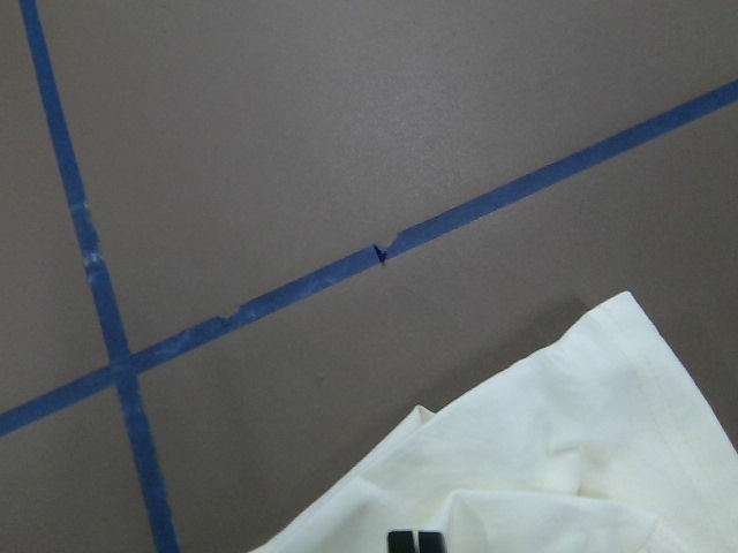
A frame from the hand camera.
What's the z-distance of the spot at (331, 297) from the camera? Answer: Around 23.8 centimetres
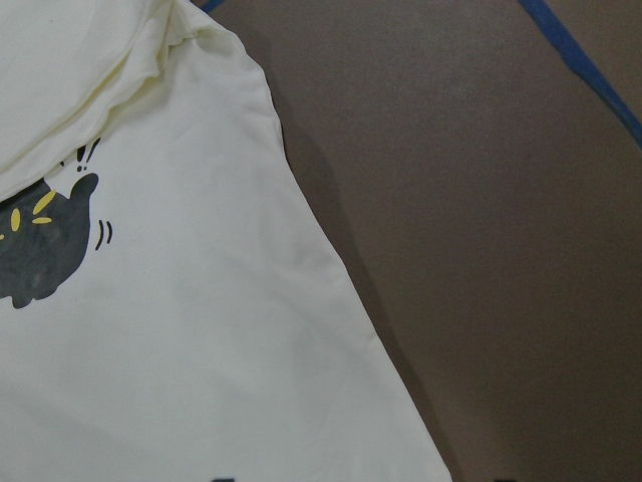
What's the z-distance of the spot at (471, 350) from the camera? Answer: Around 22.1 centimetres
